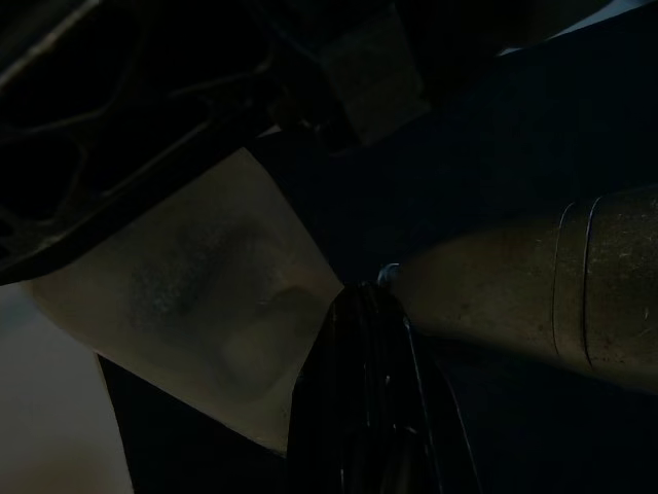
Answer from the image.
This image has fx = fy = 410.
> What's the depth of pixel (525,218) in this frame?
21.8 centimeters
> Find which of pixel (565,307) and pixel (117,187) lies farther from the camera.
pixel (565,307)
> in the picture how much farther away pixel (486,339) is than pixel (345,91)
16.8 centimeters
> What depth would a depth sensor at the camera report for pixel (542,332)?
19.5 centimeters
